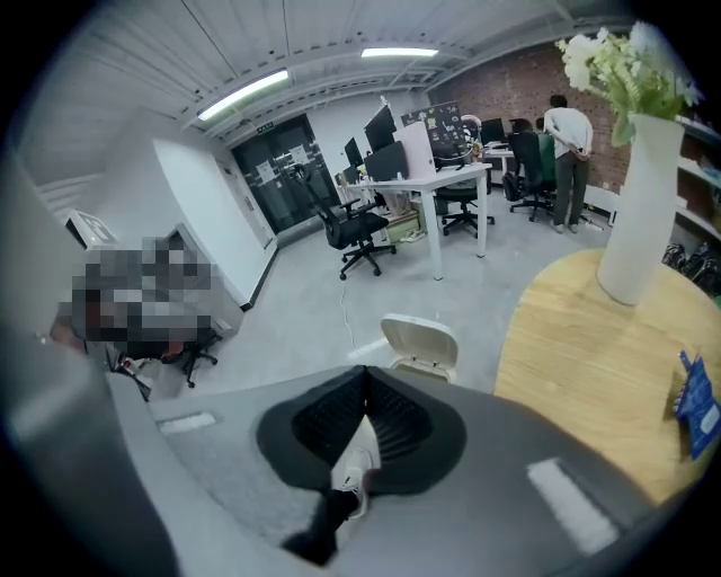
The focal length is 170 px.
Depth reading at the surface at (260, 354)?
around 1.23 m
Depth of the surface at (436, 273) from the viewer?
around 1.24 m
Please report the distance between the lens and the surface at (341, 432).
around 0.08 m
